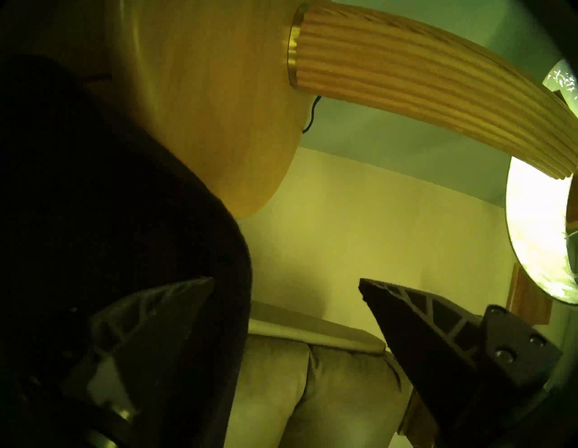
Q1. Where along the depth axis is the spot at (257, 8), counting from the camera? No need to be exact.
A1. 0.15 m

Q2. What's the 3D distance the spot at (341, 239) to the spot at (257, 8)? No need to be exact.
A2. 0.93 m

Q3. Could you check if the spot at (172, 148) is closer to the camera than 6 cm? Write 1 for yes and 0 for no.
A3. 0

